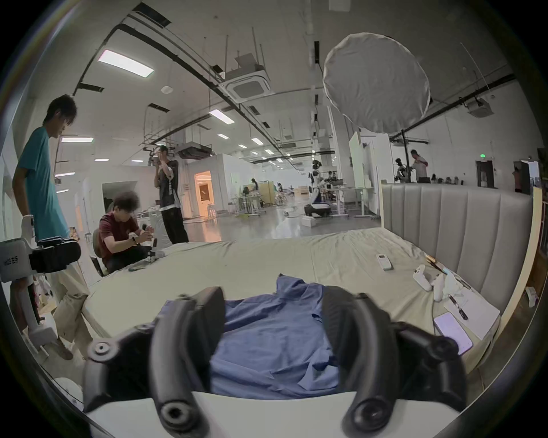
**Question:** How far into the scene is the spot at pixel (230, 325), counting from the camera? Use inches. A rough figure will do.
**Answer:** 16 inches.

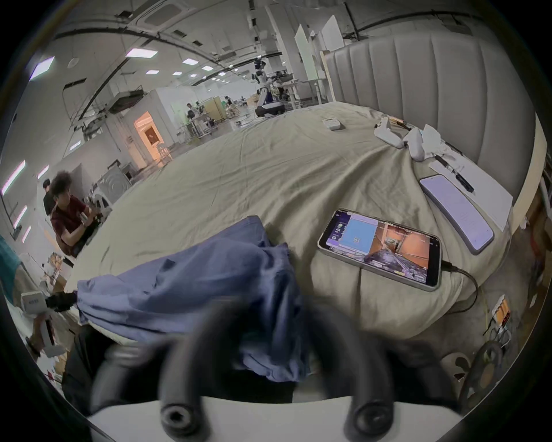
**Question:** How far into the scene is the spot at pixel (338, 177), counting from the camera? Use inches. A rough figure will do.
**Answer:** 11 inches.

